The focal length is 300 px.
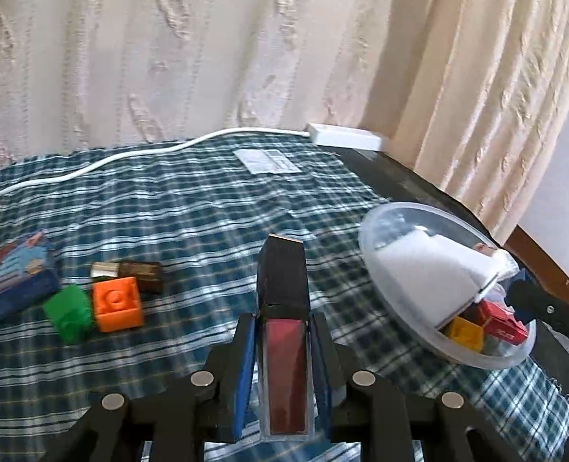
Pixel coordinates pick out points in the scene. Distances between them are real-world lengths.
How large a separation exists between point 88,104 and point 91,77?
0.129ft

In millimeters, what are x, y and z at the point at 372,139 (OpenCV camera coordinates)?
(181, -188, 569)

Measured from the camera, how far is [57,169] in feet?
1.04

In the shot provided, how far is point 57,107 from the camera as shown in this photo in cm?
28.7

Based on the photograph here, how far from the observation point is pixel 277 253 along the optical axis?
136 mm

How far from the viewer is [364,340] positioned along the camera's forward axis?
0.21 metres

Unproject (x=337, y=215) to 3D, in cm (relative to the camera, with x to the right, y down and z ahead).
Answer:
(6.3, -1.9, 35.0)

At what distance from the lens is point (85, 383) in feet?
0.46

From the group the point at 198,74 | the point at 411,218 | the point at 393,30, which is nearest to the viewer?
the point at 411,218

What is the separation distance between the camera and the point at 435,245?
9.85 inches

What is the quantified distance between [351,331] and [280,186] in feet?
0.69

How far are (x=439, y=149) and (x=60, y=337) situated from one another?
29.20 inches

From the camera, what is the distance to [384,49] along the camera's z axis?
482 mm

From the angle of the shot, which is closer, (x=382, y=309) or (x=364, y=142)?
(x=382, y=309)

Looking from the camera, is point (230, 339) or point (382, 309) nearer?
point (230, 339)

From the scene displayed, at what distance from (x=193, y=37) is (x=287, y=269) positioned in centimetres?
36.8

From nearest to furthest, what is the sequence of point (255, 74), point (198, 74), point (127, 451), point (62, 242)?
point (127, 451), point (62, 242), point (198, 74), point (255, 74)

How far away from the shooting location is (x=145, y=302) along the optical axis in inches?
7.99

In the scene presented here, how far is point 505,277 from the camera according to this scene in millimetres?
267

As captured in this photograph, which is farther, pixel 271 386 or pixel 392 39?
pixel 392 39

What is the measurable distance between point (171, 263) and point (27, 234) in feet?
0.56

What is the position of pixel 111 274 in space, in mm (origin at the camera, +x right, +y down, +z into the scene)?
(-131, 32, 196)

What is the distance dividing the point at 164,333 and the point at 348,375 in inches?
6.00
